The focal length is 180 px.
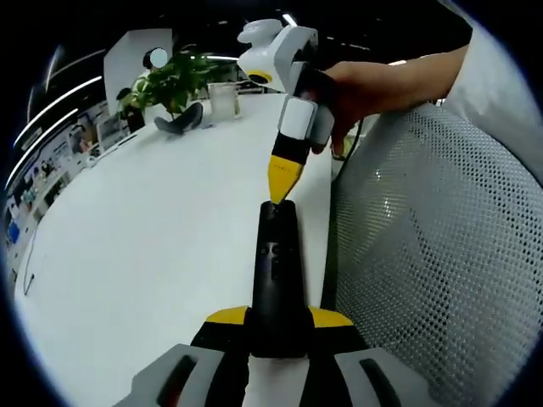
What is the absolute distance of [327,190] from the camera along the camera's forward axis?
229mm

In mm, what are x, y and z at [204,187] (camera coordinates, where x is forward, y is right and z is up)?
(246, -112, 44)

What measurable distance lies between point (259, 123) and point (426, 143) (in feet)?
1.566

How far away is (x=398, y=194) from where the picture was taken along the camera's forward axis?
0.122 m

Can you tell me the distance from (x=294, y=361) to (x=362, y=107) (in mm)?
221

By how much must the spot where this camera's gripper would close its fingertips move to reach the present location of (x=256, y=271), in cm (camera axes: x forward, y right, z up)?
(1.1, -1.6, 0.8)

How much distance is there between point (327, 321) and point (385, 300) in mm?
52

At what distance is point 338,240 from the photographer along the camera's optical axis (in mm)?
182

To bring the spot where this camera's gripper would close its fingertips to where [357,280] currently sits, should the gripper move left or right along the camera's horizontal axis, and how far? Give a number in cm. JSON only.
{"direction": "right", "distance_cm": 6.7}

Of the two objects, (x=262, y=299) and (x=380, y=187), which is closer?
(x=262, y=299)

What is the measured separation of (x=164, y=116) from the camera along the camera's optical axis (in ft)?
1.542

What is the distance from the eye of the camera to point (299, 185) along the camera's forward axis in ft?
0.796

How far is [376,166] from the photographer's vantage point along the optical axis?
0.156m

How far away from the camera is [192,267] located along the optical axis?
0.154 metres

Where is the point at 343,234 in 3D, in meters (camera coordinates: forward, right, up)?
(0.178, 0.064, -0.017)

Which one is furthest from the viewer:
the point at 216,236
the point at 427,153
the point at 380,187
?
the point at 216,236

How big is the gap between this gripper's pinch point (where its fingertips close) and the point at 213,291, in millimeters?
59

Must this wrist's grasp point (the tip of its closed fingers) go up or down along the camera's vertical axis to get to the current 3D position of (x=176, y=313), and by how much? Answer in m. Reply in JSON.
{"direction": "down", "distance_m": 0.032}

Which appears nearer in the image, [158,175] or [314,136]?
[314,136]

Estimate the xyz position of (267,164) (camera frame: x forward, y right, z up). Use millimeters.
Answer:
(289, -22, 89)

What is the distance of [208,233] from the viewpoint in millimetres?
184

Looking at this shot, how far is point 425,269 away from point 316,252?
0.098m

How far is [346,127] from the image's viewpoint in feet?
0.523

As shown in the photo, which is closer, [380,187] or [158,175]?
[380,187]

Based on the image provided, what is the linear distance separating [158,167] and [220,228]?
26.3 centimetres

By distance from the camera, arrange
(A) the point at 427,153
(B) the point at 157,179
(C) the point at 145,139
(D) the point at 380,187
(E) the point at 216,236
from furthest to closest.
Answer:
1. (C) the point at 145,139
2. (B) the point at 157,179
3. (E) the point at 216,236
4. (D) the point at 380,187
5. (A) the point at 427,153

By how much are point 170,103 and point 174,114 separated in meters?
0.047
